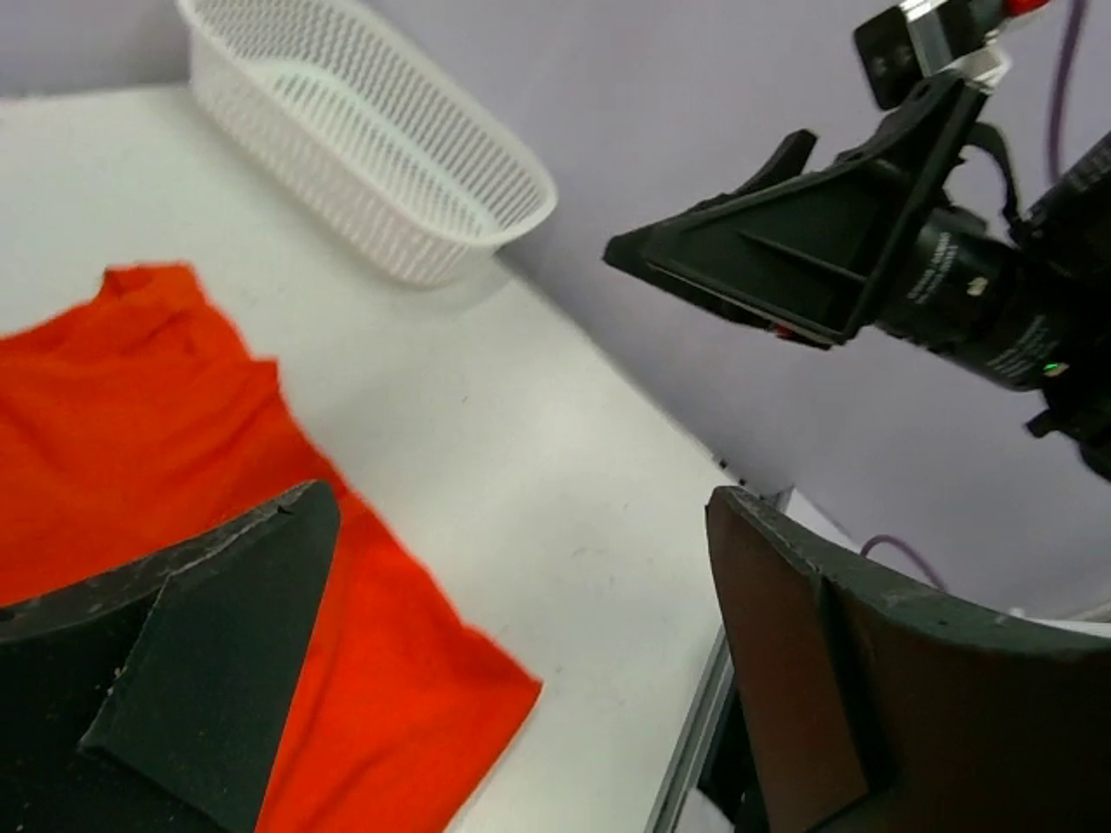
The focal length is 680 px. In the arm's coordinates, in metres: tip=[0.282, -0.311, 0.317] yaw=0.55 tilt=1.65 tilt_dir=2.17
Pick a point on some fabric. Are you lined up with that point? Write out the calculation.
Fabric: at (148, 432)
Where the gripper would land if it went straight down: (219, 819)
Offset right in the picture ≈ -0.110 m
Offset up in the picture ≈ 0.188 m
Picture right, in the arm's axes = (cos(yaw), sin(yaw)) = (cos(0.55), sin(0.55)) = (0.853, 0.523)
Picture up, in the arm's axes = (-sin(yaw), cos(yaw)) = (-0.523, 0.853)
Move = offset right × picture right + offset up × picture up = -0.110 × (0.853, 0.523) + 0.188 × (-0.523, 0.853) = (-0.192, 0.103) m
Goal = tip + move = (0.282, -0.311) + (-0.192, 0.103) = (0.090, -0.208) m
Length of the move = √((-0.192)² + 0.103²) = 0.218 m
Lined up (within 0.02 m)? 0.218 ≥ 0.02, so no
